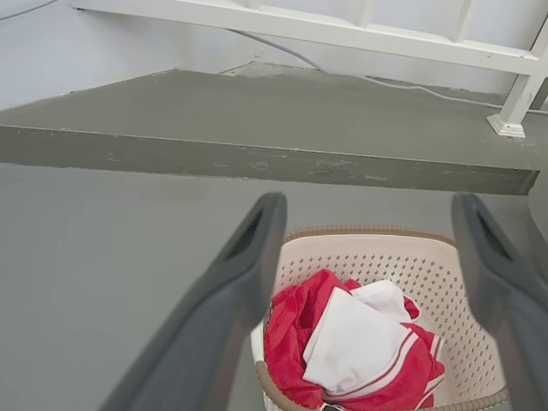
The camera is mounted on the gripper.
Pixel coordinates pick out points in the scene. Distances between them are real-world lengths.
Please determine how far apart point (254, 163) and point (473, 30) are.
66.1 cm
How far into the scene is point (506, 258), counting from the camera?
7.5 cm
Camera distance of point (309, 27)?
71.6 cm
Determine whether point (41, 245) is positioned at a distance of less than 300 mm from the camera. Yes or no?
no
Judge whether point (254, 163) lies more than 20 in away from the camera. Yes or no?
yes
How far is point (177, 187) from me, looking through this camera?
75.4 cm
